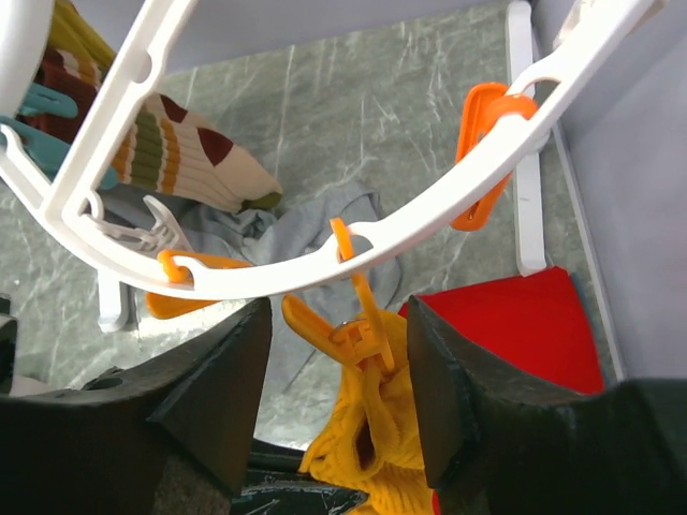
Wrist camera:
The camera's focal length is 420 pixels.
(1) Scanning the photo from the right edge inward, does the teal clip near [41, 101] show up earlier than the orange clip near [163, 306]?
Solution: no
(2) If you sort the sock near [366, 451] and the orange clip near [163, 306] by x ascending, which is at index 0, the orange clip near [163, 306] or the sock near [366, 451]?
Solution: the orange clip
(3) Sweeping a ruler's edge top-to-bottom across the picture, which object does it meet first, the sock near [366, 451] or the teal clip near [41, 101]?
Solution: the teal clip
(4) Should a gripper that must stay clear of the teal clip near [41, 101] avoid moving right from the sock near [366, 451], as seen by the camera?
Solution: no
